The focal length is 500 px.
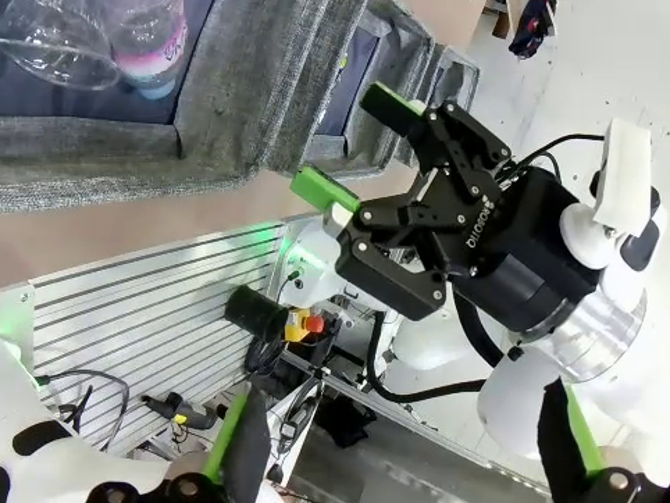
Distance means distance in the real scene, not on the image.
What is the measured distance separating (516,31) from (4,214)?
8.835 ft

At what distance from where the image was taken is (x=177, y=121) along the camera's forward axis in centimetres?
41.4

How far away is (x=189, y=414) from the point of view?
95.1 cm

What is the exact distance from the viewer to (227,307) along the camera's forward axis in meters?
0.977

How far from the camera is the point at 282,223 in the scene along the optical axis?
1.035 meters

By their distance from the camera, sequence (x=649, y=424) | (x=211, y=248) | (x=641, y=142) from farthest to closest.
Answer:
1. (x=211, y=248)
2. (x=649, y=424)
3. (x=641, y=142)

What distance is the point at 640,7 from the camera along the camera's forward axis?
2705 millimetres

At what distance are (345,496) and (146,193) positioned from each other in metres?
3.489

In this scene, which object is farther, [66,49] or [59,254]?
[59,254]

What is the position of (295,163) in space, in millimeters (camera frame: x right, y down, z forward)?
(-40, -88, 496)

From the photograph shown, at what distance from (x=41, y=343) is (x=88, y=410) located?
0.602 feet

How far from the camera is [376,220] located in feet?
0.874

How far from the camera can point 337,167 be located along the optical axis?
687 millimetres

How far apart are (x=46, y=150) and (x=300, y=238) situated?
2.607 feet

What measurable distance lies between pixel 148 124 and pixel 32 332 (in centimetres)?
32.5

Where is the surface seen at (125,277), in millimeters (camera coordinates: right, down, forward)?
(-296, 34, 671)

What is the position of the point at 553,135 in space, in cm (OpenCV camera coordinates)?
(154.9, -84.3, 330.1)

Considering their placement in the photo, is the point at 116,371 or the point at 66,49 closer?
the point at 66,49

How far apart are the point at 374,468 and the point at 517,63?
327.1 centimetres

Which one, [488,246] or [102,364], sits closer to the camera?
[488,246]

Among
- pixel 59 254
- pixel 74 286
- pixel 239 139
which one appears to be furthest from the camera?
pixel 74 286

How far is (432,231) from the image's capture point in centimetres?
28.2

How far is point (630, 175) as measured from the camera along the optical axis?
0.698ft
